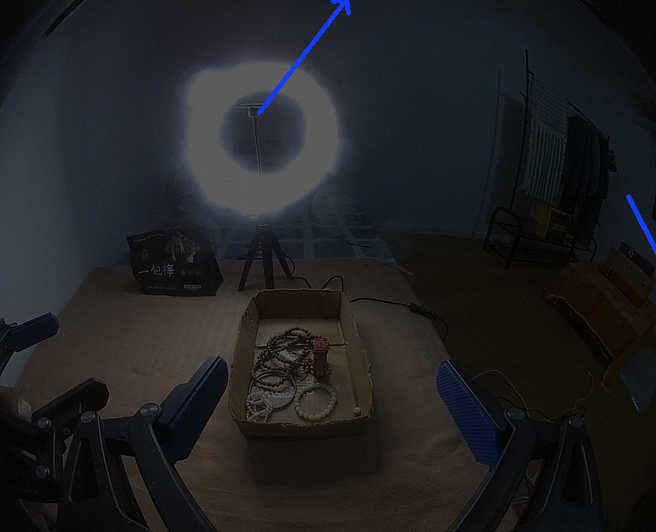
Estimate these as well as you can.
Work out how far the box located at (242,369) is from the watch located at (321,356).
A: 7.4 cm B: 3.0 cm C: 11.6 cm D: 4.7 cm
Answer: C
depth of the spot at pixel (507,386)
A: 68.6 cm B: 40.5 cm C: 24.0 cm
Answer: A
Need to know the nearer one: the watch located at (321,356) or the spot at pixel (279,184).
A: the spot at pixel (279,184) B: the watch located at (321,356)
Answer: B
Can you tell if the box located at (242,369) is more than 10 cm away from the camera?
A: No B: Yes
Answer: B
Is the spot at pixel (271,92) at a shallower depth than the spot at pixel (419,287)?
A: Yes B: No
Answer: A
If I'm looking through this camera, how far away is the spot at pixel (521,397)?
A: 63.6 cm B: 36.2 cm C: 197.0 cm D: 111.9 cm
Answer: A
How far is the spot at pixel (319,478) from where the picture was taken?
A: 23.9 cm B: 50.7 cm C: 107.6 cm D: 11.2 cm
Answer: A
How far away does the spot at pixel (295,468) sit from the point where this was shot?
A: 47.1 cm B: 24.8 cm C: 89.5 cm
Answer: B
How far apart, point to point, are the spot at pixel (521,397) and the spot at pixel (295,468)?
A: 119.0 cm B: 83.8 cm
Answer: B
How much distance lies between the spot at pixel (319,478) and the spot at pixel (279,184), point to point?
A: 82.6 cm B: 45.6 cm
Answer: B
